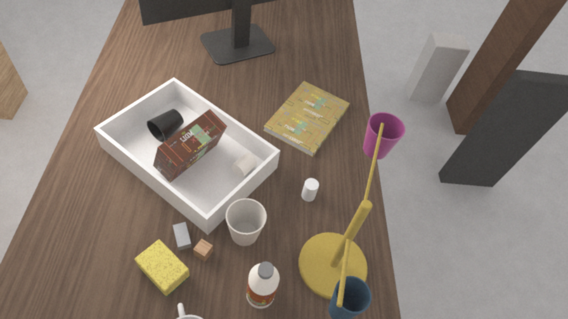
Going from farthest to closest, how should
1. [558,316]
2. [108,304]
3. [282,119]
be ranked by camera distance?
[558,316]
[282,119]
[108,304]

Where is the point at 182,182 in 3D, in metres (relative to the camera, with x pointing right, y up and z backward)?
(-0.254, -0.058, -0.994)

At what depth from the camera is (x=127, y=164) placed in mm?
977

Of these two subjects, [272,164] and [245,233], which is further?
[272,164]

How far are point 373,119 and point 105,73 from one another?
0.827 m

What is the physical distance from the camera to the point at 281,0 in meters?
1.542

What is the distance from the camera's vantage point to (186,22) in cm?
138.9

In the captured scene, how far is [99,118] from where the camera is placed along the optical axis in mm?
1089

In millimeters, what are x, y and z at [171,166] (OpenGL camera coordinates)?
(-258, -15, -911)

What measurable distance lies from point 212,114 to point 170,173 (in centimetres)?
17.7

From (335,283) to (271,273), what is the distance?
0.667 ft

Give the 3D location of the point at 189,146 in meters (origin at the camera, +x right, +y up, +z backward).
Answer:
(-0.221, 0.030, -0.925)

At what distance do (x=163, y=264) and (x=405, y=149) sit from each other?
1.670 metres

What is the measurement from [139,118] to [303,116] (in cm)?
45.6

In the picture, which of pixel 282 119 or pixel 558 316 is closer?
pixel 282 119

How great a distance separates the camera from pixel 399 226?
1.893m

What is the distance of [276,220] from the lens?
0.965 meters

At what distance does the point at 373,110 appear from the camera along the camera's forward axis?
234.9 cm

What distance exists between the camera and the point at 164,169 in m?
0.953

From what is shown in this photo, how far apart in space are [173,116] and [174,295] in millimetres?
453

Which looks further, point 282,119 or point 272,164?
point 282,119

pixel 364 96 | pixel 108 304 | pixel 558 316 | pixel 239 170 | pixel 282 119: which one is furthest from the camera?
pixel 558 316

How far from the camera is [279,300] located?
851 mm
